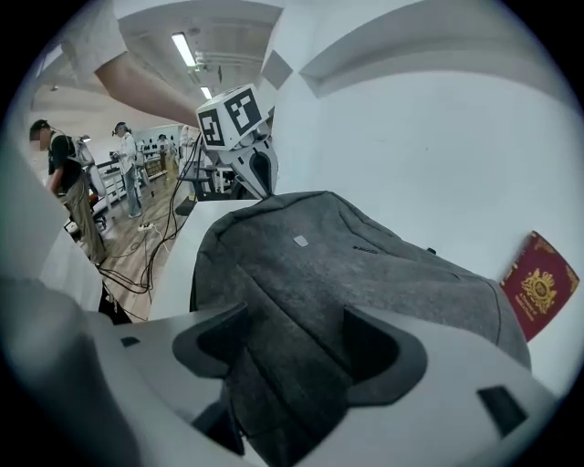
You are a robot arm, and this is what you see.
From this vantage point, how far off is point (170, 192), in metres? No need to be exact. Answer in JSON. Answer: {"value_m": 2.47}
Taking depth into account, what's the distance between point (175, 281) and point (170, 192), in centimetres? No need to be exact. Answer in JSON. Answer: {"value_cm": 369}
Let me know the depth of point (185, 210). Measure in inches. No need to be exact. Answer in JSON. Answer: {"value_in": 38}
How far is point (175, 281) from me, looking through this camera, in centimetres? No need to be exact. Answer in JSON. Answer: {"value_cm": 15}
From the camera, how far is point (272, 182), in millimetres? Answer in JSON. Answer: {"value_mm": 261}
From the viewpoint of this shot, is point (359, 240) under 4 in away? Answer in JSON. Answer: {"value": false}
